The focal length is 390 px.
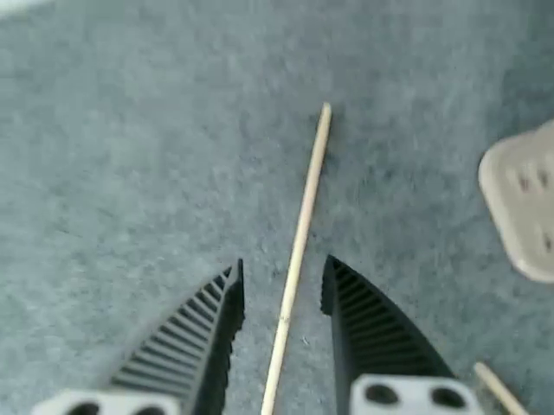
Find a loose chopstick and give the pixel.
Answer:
(302,232)

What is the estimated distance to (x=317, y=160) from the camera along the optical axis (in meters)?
0.211

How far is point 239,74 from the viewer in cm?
22.8

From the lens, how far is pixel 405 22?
216 millimetres

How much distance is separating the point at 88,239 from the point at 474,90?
229 mm

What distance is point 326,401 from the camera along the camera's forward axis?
197 mm

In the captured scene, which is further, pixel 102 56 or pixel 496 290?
pixel 102 56

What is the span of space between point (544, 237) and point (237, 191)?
14.7 centimetres

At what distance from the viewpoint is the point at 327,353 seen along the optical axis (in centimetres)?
20.1

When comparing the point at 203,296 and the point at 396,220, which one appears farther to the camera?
the point at 396,220

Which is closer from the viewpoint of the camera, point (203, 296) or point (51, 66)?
point (203, 296)

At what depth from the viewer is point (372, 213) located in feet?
0.672

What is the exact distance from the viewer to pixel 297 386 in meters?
0.201

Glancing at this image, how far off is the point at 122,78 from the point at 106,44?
0.026m

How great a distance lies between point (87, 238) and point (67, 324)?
1.98 inches

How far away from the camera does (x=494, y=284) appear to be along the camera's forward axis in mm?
189

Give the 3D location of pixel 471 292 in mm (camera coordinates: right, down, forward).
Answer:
(95, 41, 191)

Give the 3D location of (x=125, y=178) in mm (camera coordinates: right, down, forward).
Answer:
(-89, -18, 231)
